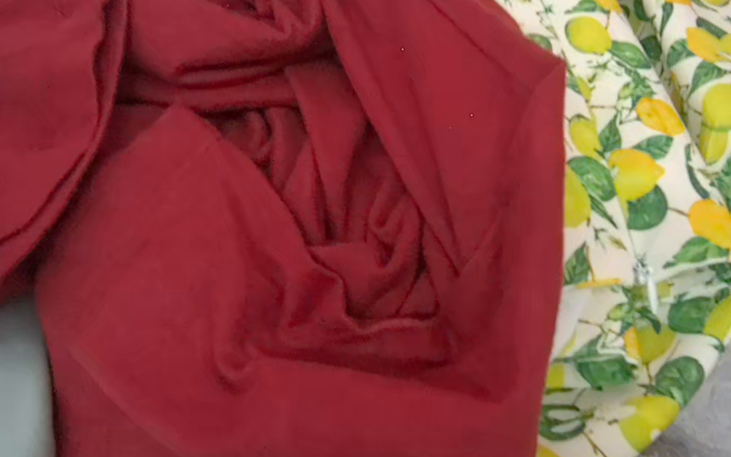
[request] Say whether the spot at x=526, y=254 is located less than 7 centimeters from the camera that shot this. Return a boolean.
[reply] false
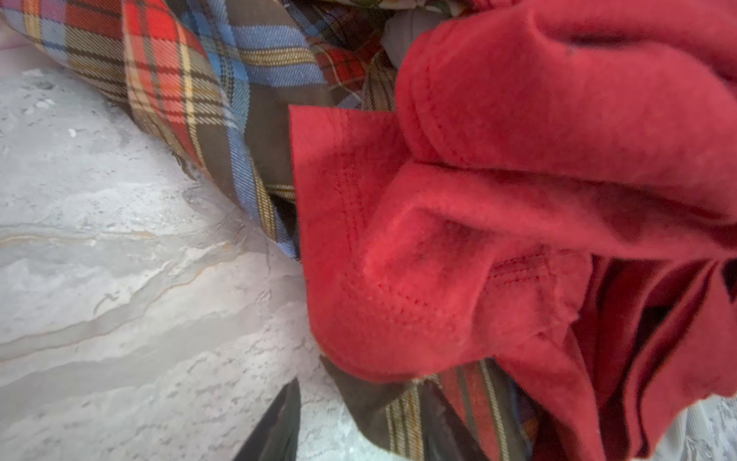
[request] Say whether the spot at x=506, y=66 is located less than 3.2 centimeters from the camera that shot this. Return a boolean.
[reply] false
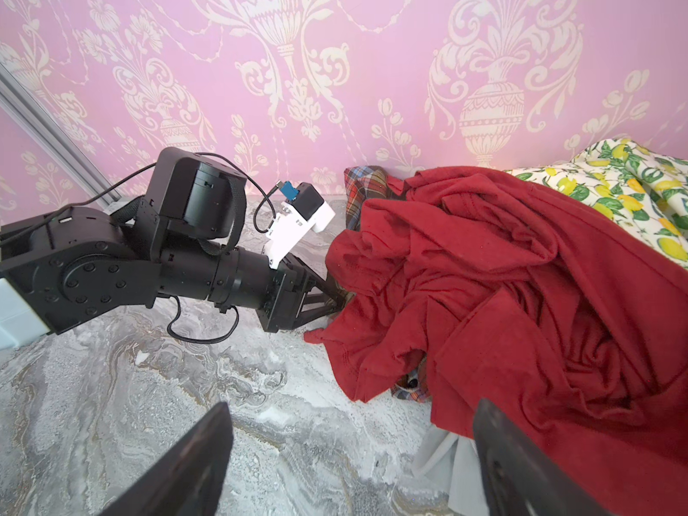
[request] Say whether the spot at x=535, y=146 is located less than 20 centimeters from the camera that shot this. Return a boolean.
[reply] false
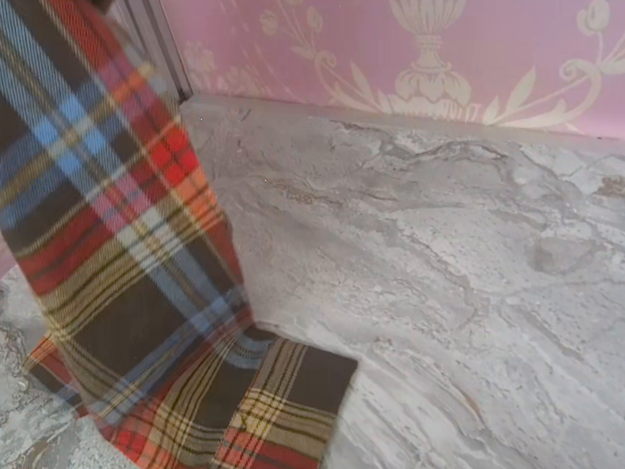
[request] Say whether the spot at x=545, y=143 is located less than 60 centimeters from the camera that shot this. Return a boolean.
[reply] true
